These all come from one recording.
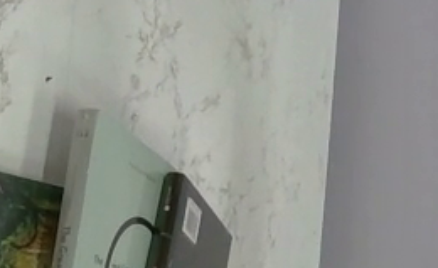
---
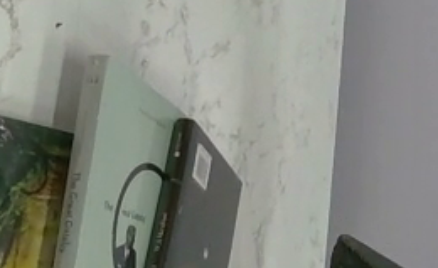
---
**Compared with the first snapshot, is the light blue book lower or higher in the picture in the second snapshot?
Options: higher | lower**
higher

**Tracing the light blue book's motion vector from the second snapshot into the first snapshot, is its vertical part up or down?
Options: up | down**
down

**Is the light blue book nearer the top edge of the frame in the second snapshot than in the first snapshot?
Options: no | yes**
yes

